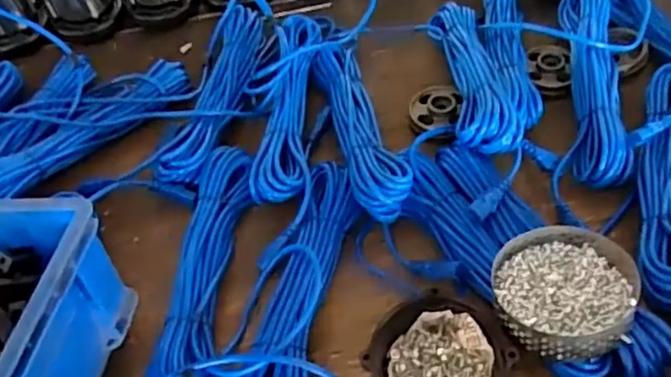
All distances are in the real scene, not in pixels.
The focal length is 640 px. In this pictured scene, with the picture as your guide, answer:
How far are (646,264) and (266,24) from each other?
67.6 cm

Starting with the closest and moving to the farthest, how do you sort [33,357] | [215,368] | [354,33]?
[33,357] < [215,368] < [354,33]

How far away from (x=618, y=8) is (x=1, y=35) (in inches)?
39.72

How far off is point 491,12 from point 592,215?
380 millimetres

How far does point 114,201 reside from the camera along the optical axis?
851 mm

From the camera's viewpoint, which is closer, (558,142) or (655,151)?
(655,151)

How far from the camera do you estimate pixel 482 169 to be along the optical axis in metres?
0.77

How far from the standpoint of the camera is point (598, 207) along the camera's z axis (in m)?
0.80

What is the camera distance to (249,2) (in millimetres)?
1061

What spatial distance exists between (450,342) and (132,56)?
0.77 metres

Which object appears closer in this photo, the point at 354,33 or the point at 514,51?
the point at 514,51

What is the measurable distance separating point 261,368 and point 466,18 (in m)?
0.61

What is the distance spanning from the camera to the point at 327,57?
0.96 meters

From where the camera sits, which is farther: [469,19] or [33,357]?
[469,19]

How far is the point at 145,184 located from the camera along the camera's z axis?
33.34 inches

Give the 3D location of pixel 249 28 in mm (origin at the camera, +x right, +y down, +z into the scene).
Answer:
(-137, -256, 1040)

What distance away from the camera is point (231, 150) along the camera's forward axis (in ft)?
2.79

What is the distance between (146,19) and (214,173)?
1.513ft

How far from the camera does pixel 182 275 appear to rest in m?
0.72

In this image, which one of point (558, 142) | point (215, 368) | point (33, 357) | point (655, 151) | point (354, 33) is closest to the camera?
point (33, 357)

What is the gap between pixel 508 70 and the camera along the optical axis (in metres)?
0.87

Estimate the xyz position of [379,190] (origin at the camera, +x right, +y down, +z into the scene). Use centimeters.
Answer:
(5.0, 0.2, 73.1)

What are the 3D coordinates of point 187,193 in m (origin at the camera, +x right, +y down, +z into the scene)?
(-0.193, 0.007, 0.853)
